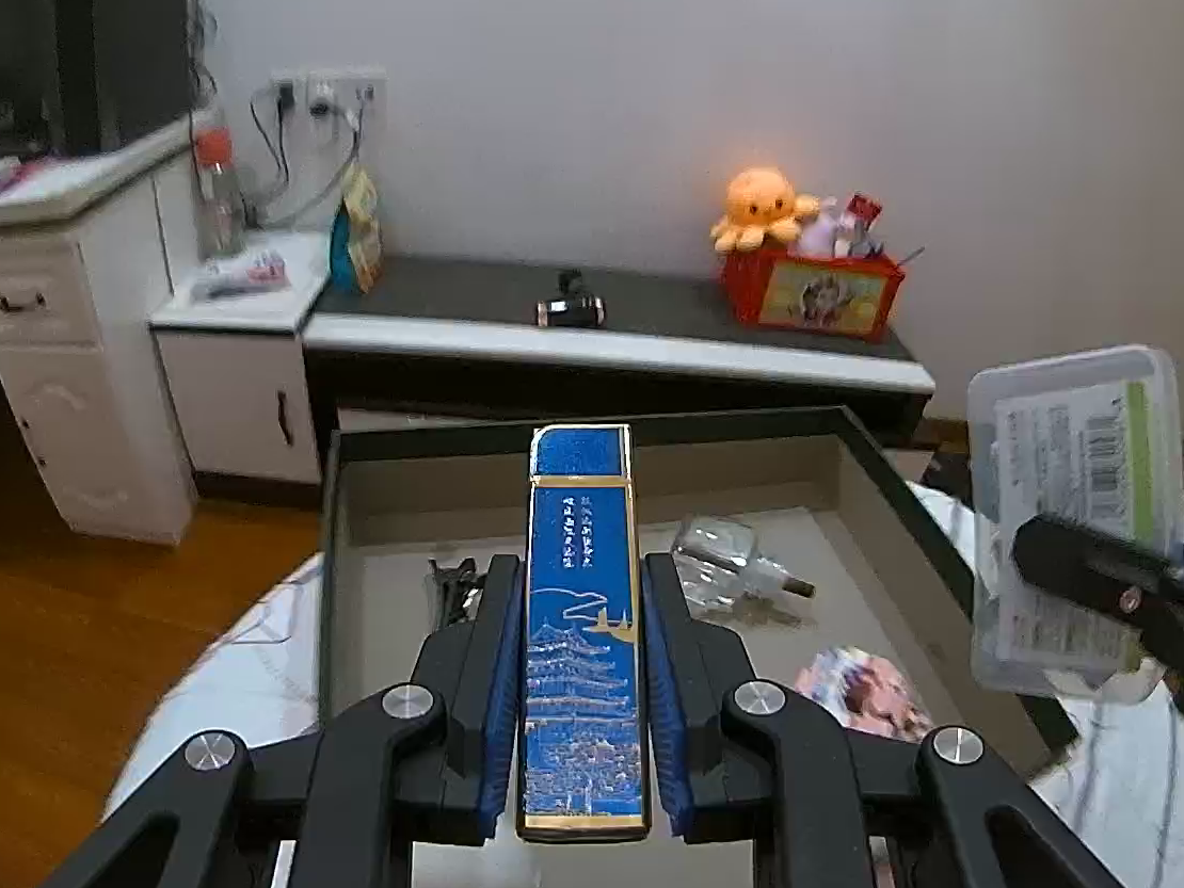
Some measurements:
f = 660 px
**Question:** If the camera were level and pointing due south, would the dark-rimmed grey tray @ 330,536 be toward the east or west?
**Answer:** East.

**Question:** Scanning the photo from its right edge to its left, does the centre come after or before the dark-rimmed grey tray @ 330,536?
**Answer:** Before.

